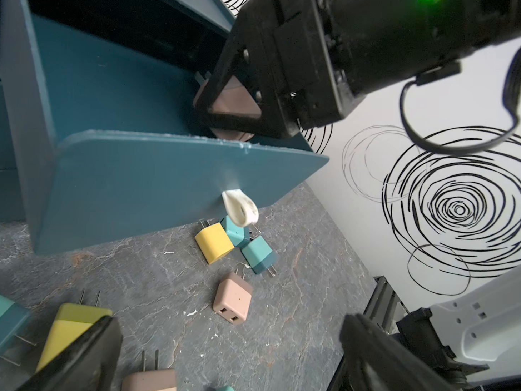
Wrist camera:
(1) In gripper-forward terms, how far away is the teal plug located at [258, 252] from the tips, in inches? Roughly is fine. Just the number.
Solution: 9
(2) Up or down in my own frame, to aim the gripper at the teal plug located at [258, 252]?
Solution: down
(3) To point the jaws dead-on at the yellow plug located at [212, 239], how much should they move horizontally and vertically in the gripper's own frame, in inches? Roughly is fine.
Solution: 1 to the left and 5 down
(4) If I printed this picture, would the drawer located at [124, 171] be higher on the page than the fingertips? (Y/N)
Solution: Y.
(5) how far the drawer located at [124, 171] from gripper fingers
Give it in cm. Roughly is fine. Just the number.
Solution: 7
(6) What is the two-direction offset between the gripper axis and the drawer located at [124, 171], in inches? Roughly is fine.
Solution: 1 to the left and 2 up
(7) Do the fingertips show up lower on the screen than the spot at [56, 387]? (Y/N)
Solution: N.
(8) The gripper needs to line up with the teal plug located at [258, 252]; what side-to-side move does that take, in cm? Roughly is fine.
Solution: 4 to the right
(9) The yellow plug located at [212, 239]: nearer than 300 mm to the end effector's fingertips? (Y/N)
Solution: Y.
